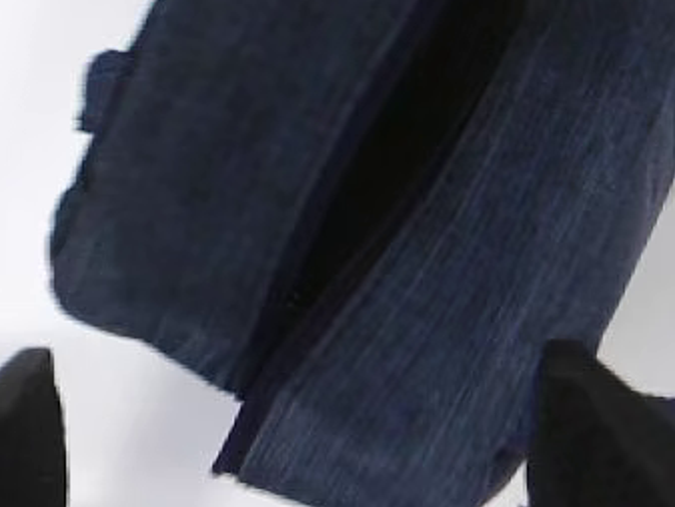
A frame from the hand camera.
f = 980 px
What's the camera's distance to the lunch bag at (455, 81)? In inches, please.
The distance between the lens and the lunch bag at (455, 81) is 7.8 inches.
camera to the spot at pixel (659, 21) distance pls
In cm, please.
The depth of the spot at pixel (659, 21) is 18.9 centimetres.
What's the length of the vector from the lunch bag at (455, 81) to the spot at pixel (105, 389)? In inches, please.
Measured in 3D, the distance from the lunch bag at (455, 81) to the spot at pixel (105, 389) is 11.8 inches.
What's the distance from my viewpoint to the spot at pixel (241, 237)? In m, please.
The spot at pixel (241, 237) lies at roughly 0.202 metres from the camera.
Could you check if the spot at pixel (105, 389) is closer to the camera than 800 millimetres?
yes
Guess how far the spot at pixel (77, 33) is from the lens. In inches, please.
Seen from the camera, the spot at pixel (77, 33) lies at a depth of 17.8 inches.
